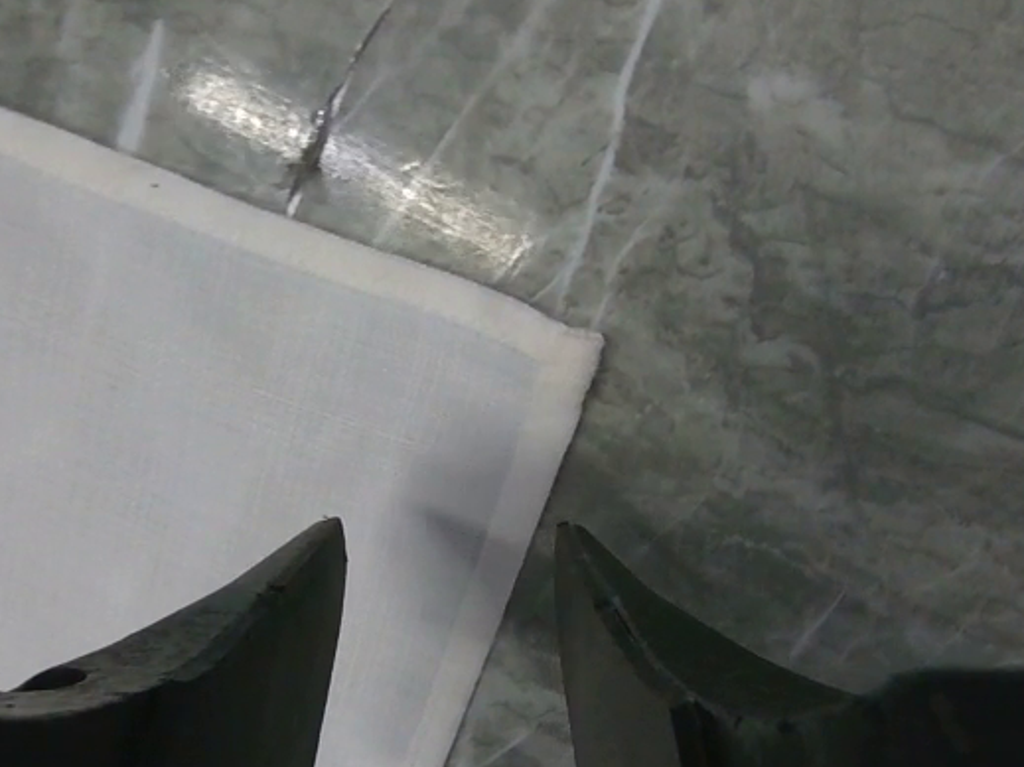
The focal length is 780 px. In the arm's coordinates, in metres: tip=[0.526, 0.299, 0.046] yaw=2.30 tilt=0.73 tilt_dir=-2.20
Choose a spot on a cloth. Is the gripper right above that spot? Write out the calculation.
Cloth: at (109, 377)
Where the gripper would land: (467, 515)
Gap right in the image ≈ -0.084 m
Gap up in the image ≈ 0.029 m
Image right, in the arm's axes = (cos(yaw), sin(yaw)) = (cos(2.30), sin(2.30)) = (-0.666, 0.746)
Image up, in the arm's axes = (-sin(yaw), cos(yaw)) = (-0.746, -0.666)
Move = gap right * image right + gap up * image up = -0.084 * (-0.666, 0.746) + 0.029 * (-0.746, -0.666) = (0.034, -0.082) m
Goal = tip + move = (0.526, 0.299) + (0.034, -0.082) = (0.560, 0.217) m
Distance to move = sqrt(0.034^2 + (-0.082)^2) = 0.089 m
Lined up (within 0.02 m)? 0.089 >= 0.02, so no
